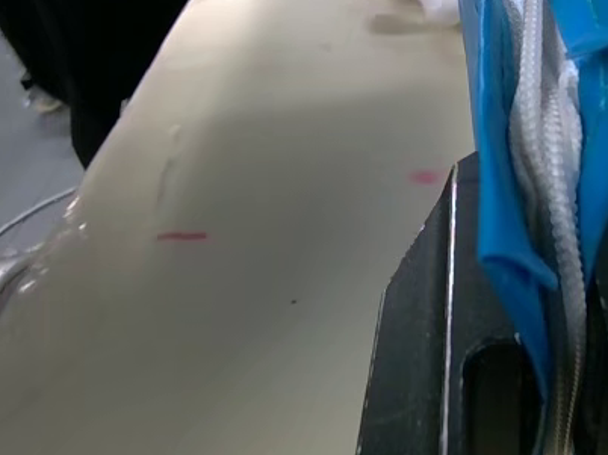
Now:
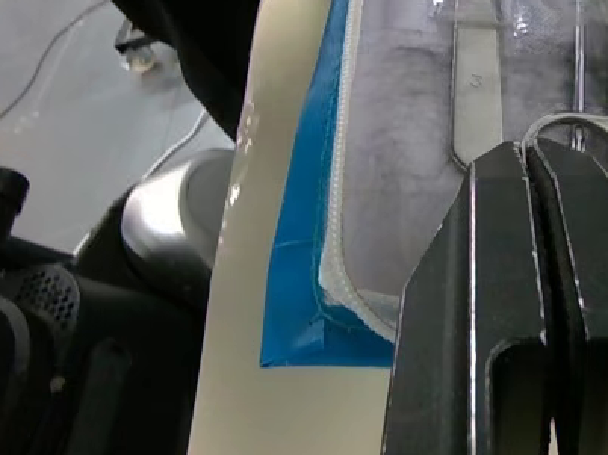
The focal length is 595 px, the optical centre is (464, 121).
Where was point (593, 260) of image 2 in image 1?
on the gripper
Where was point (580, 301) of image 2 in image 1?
on the gripper
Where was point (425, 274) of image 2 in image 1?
on the gripper
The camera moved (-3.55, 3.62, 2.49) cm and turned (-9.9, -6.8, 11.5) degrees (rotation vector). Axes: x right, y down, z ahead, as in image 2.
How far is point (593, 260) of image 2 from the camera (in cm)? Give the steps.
Match in image 1: it moves with the camera, so can't triangulate
Depth ~ 6.4 cm
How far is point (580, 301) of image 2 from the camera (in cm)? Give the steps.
Match in image 1: it moves with the camera, so can't triangulate
Depth ~ 6.0 cm
